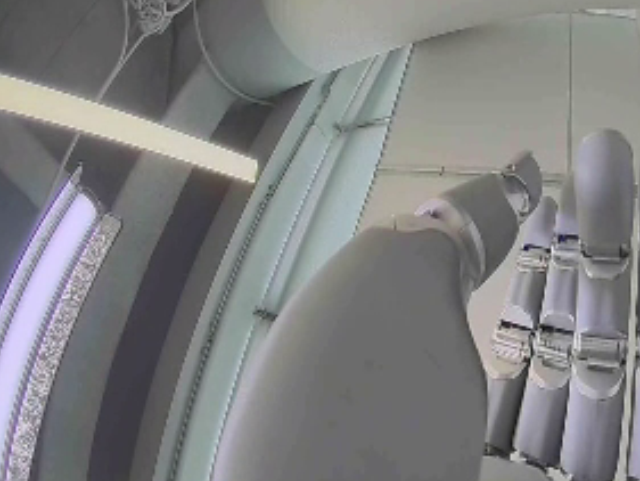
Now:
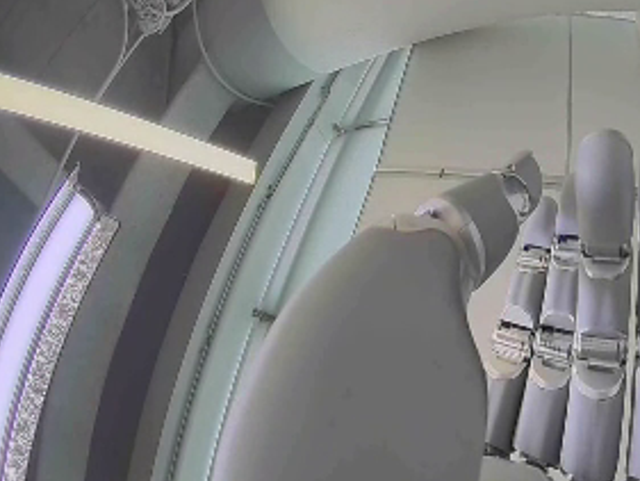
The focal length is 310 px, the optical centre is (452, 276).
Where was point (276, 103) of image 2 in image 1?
[277, 102]
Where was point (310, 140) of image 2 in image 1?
[311, 139]
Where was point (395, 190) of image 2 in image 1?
[395, 189]
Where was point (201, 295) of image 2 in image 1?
[203, 294]
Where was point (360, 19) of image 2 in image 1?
[361, 18]
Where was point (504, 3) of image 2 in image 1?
[504, 2]
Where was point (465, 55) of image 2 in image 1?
[466, 54]
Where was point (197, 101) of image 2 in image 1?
[197, 100]
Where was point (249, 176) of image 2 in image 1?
[250, 176]
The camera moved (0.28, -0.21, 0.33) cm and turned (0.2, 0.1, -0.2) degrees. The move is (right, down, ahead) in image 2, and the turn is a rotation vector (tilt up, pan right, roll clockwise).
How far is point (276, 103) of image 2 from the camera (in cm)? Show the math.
In image 1: (277, 102)
Lens distortion: too large to triangulate
Depth by eye ≈ 173.6 cm
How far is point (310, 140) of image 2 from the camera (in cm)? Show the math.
In image 1: (311, 139)
Lens distortion: too large to triangulate
Depth by eye ≈ 184.4 cm
